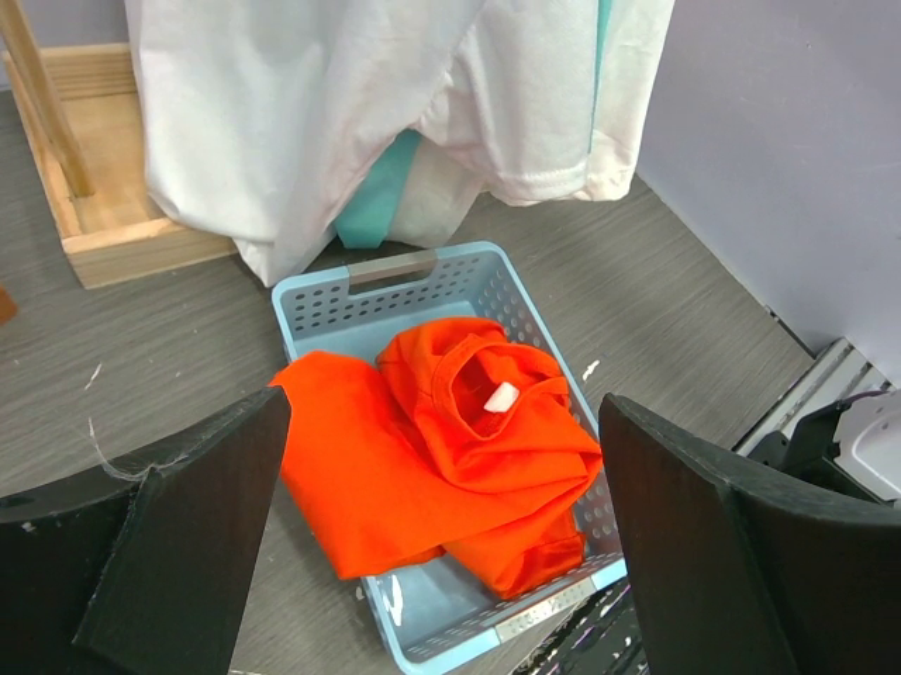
Range to the basket at column 439, row 619?
Answer: About 41.4 centimeters
What's the lateral misalignment of the basket at column 439, row 619 relative to the jaws?
Answer: Left by 0.6 centimeters
